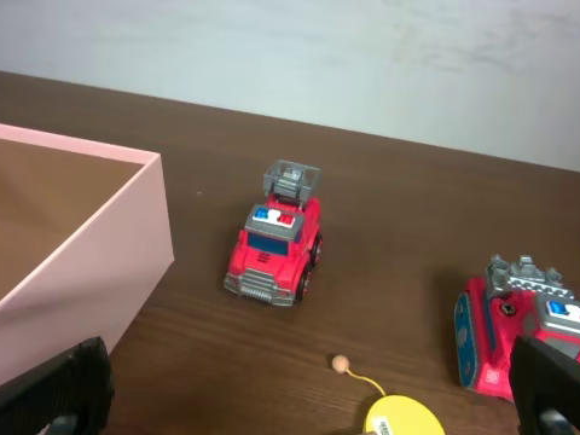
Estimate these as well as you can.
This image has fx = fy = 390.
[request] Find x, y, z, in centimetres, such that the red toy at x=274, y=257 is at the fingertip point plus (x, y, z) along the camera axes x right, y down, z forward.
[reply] (-1.8, -0.4, 19.8)
